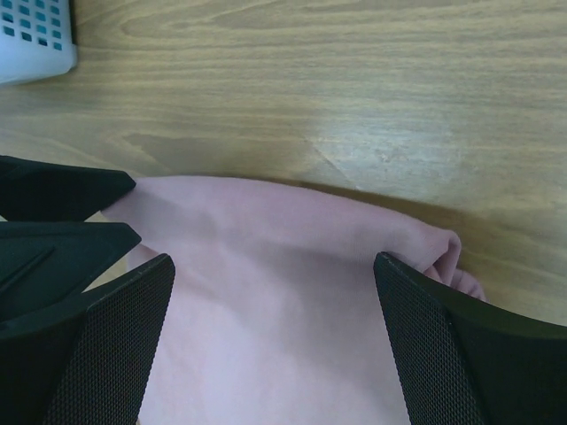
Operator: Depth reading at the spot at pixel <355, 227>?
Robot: 15.9 cm.
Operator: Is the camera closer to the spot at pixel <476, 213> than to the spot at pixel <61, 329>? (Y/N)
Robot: N.
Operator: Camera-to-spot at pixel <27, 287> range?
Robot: 15.0 cm.
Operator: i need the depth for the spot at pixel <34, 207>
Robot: 22.5 cm.
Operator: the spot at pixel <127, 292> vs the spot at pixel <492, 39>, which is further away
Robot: The spot at pixel <492, 39>.
